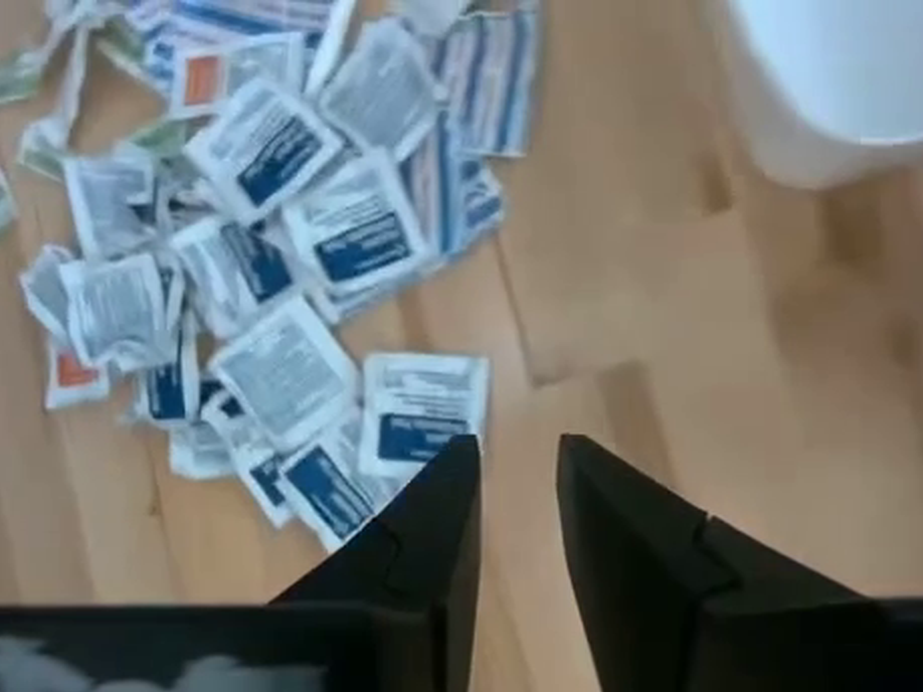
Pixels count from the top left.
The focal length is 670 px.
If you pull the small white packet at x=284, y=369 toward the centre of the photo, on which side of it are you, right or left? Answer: right
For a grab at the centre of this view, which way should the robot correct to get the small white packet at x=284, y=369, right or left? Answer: left
